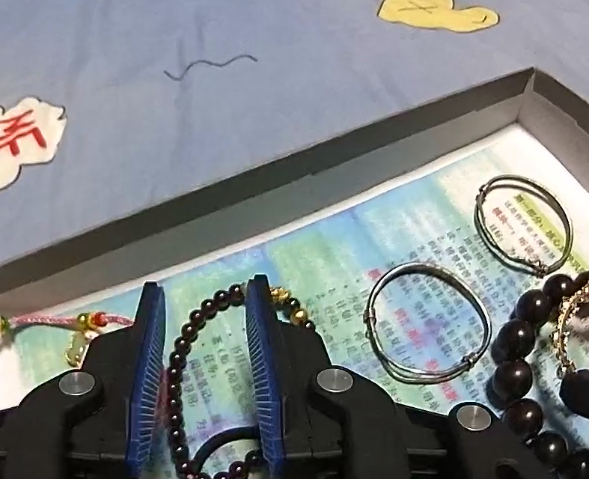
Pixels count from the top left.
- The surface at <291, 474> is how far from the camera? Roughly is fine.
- About 7 cm from the camera.
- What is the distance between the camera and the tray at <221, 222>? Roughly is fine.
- Its depth is about 17 cm.
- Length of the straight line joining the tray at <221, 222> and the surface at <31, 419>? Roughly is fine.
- Somewhere around 11 cm.
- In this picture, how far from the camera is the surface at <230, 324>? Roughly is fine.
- 16 cm.
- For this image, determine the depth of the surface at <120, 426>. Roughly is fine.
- Depth: 7 cm.
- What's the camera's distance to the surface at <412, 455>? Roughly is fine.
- Depth: 7 cm.
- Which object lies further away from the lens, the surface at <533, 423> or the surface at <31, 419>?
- The surface at <533, 423> sits farther back.
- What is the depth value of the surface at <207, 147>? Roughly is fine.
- The surface at <207, 147> sits about 22 cm away.
